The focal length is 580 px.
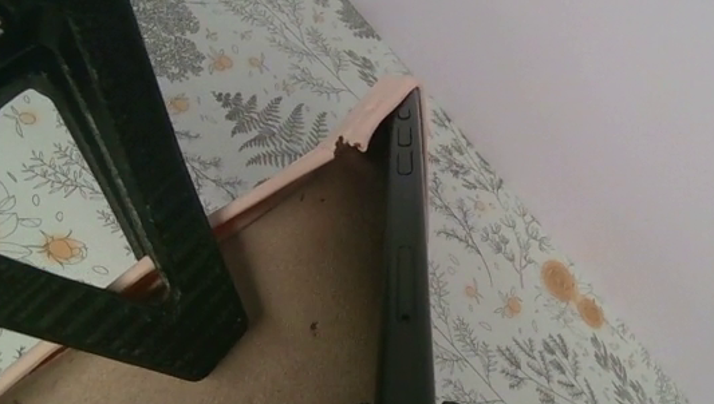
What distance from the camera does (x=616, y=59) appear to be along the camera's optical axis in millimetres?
423

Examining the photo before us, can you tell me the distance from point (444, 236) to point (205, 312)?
1.213ft

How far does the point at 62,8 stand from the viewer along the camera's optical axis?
0.282 ft

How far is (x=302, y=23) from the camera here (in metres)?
0.521

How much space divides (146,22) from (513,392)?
15.20 inches

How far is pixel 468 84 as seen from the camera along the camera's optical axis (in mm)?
521

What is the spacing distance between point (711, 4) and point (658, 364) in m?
0.308

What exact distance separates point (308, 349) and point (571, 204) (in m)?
0.430

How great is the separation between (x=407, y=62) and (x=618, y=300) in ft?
0.972

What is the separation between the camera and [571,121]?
0.467 metres

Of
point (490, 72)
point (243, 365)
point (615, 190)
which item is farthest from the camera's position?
point (490, 72)

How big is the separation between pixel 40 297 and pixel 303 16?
473 mm

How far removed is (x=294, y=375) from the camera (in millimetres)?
114

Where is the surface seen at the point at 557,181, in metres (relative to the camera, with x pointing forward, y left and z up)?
(0.497, -0.178, 0.018)

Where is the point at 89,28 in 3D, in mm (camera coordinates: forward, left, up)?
(88, 39, 25)

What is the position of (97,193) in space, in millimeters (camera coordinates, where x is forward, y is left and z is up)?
(358, 155, 5)

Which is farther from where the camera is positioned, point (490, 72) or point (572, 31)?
point (490, 72)

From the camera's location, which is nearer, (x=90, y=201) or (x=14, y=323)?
(x=14, y=323)

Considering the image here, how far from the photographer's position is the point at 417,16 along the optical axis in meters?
0.530

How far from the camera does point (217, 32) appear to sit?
0.471m

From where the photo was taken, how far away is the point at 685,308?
18.15 inches

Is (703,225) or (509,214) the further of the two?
(509,214)

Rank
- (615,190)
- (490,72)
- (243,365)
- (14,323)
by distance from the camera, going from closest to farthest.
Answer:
(14,323) < (243,365) < (615,190) < (490,72)
